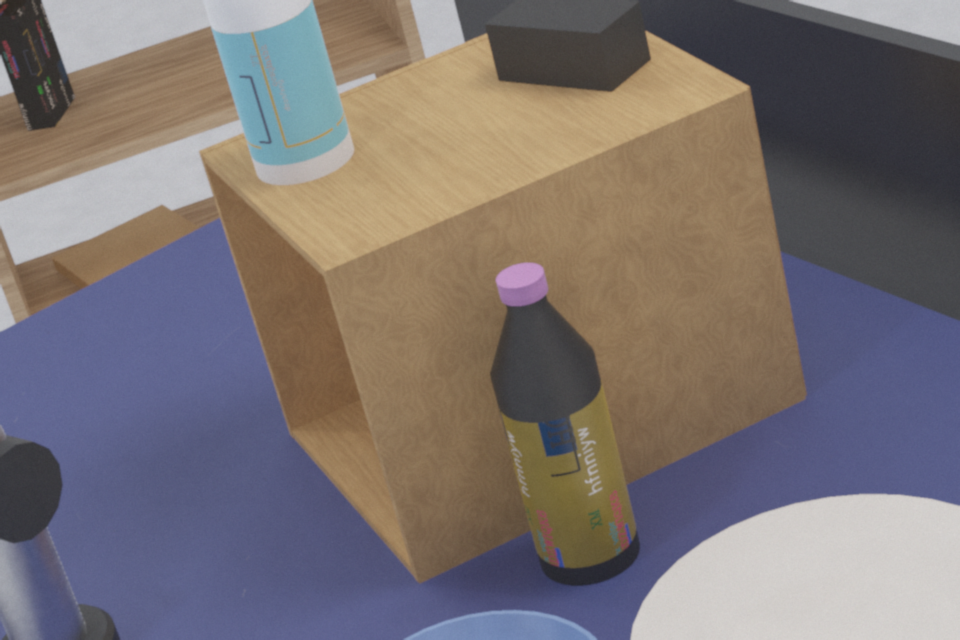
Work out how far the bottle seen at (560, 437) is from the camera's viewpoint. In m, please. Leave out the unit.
1.42

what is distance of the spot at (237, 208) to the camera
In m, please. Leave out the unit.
1.63

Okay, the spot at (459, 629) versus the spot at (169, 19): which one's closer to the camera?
spot at (459, 629)

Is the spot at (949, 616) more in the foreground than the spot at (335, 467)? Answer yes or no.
yes

